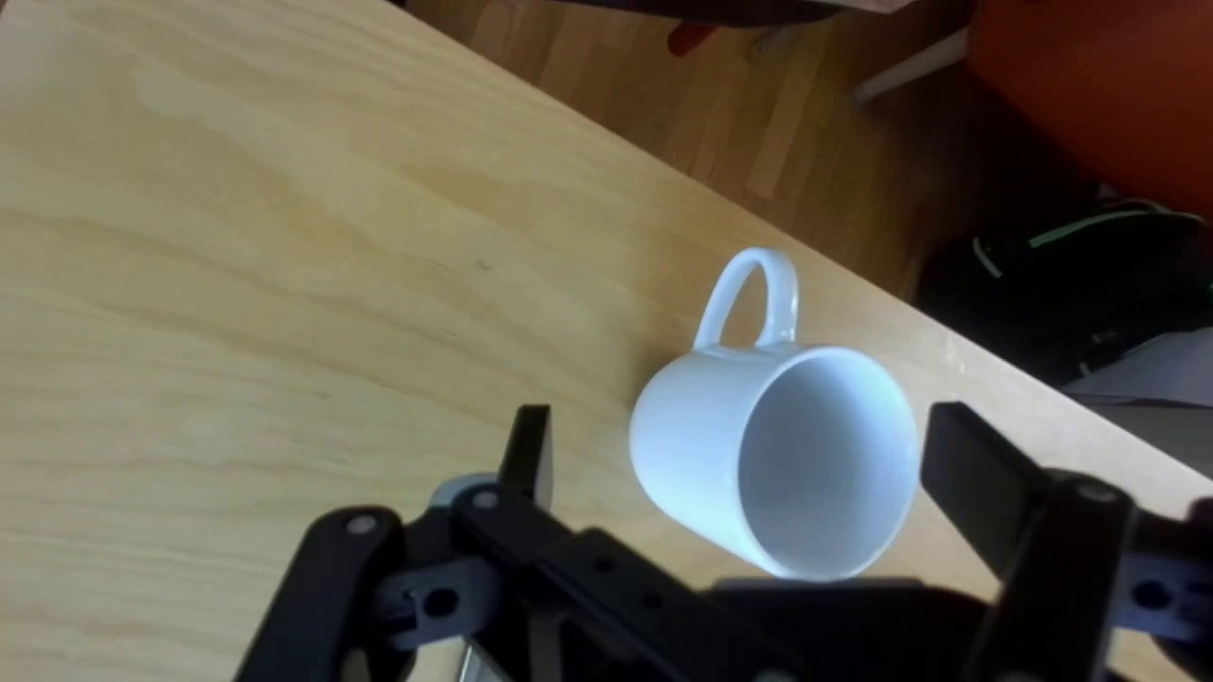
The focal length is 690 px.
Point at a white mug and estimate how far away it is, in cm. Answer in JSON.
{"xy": [772, 434], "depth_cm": 31.3}
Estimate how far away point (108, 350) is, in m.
0.244
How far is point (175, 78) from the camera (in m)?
0.253
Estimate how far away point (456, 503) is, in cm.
11.4
